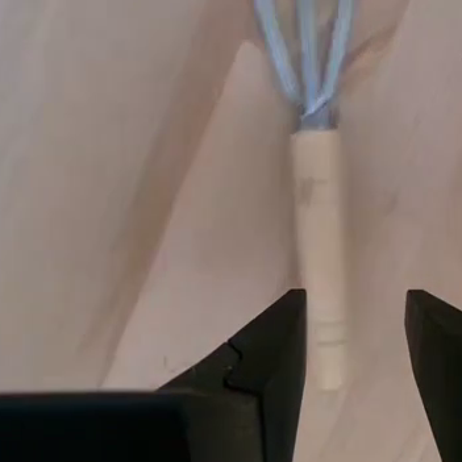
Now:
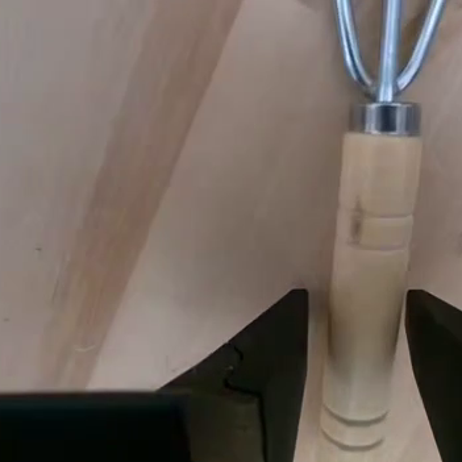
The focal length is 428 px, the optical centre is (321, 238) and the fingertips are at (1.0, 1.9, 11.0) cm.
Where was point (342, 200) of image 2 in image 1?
[296, 179]
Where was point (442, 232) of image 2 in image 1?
[373, 205]
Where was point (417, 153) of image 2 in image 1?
[337, 141]
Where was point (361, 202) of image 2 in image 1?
[306, 178]
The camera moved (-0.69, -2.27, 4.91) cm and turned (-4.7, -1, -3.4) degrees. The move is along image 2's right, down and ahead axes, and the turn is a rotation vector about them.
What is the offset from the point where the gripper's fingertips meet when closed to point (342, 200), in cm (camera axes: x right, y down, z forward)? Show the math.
Match in image 1: (296, 179)
Lens distortion: small
With the camera's turn undone = (296, 179) rotated by (4.7, 1, 3.4) degrees = (308, 142)
Shift in y = 142 − 200 = -58 px
Pixels from centre = 142 − 238 = -96 px
Depth = (focal length × move down − pixels from centre × move ahead) ÷ shift = (428 × (-2.27) − (-96) × 4.91) ÷ (-58) = (-971.56 − (-471.36)) ÷ (-58) = -500.2 ÷ (-58) = 8.6 cm
Right of the camera = (x − centre x) × depth ÷ focal length = (342 − 321) × 8.6 ÷ 428 = 0.4 cm
Down from the camera = (y − centre y) × depth ÷ focal length = (200 − 238) × 8.6 ÷ 428 = -0.8 cm
From the fingertips = (right, down, depth) − fingertips = (0.4, -0.8, 8.6) − (1.0, 1.9, 11.0) = (-0.6, -2.7, -2.4) cm
Between the fingers? no
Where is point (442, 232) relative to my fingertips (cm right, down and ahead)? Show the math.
Match in image 1: (373, 205)
Lens distortion: small
With the camera's turn undone = (373, 205) rotated by (4.7, 1, 3.4) degrees = (384, 173)
Shift in y = 173 − 232 = -59 px
Pixels from centre = 173 − 238 = -65 px
Depth = (focal length × move down − pixels from centre × move ahead) ÷ shift = (428 × (-2.27) − (-65) × 4.91) ÷ (-59) = (-971.56 − (-319.15)) ÷ (-59) = -652.41 ÷ (-59) = 11.1 cm
Right of the camera = (x − centre x) × depth ÷ focal length = (442 − 321) × 11.1 ÷ 428 = 3.1 cm
Down from the camera = (y − centre y) × depth ÷ focal length = (232 − 238) × 11.1 ÷ 428 = -0.2 cm
From the fingertips = (right, down, depth) − fingertips = (3.1, -0.2, 11.1) − (1.0, 1.9, 11.0) = (2.1, -2.1, 0.1) cm
Between the fingers? no
